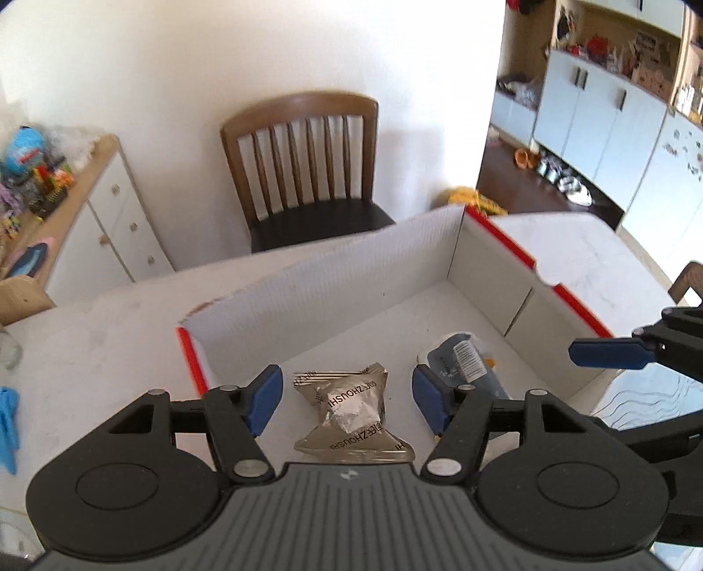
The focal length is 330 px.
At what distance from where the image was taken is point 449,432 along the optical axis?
2.86 inches

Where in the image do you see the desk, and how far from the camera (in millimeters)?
(88, 351), 316 millimeters

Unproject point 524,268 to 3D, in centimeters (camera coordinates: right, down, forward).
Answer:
(15.7, -2.1, 26.1)

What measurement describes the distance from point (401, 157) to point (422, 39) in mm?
449

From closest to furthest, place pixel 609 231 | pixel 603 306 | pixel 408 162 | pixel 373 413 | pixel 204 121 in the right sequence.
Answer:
1. pixel 373 413
2. pixel 603 306
3. pixel 609 231
4. pixel 204 121
5. pixel 408 162

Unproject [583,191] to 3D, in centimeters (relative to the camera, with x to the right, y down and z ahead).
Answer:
(164.3, -70.0, 177.4)

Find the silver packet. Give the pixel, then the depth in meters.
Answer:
[351, 413], 0.233 meters

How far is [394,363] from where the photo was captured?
31.1 centimetres

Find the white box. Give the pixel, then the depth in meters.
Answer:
(491,259), 0.297 meters

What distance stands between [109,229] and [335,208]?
677 mm

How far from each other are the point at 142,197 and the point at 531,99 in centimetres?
265.5

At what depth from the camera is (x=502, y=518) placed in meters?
0.04

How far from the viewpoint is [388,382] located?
0.978ft

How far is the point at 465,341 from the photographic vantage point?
0.828 ft

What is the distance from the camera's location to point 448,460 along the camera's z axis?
2.42 inches

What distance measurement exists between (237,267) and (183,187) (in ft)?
2.38

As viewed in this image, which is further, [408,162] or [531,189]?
[531,189]

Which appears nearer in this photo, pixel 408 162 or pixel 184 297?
pixel 184 297

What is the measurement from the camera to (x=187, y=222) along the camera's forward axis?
1.02m

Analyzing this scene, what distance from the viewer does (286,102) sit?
2.578ft
